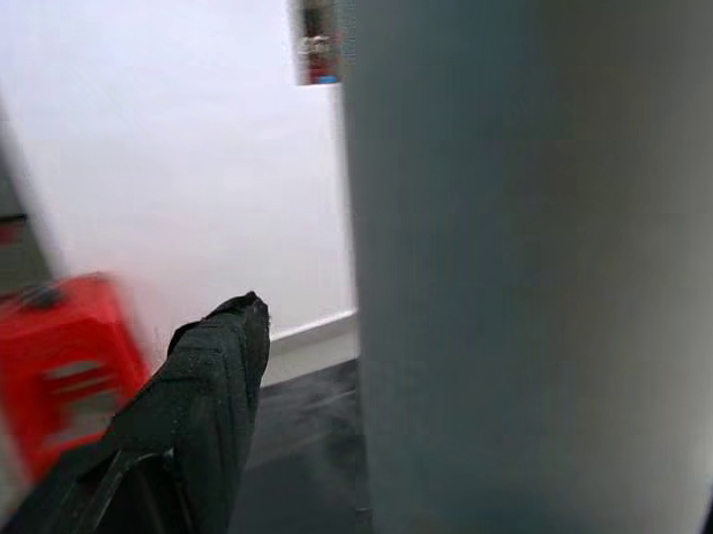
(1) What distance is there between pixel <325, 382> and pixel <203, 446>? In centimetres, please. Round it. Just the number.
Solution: 26
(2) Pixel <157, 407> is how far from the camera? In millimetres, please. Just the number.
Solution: 65
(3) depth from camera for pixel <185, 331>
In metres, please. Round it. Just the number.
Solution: 0.09
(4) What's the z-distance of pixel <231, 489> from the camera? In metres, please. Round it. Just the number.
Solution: 0.07
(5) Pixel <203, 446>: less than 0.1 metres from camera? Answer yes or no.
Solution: yes
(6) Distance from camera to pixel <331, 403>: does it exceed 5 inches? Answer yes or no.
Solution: yes
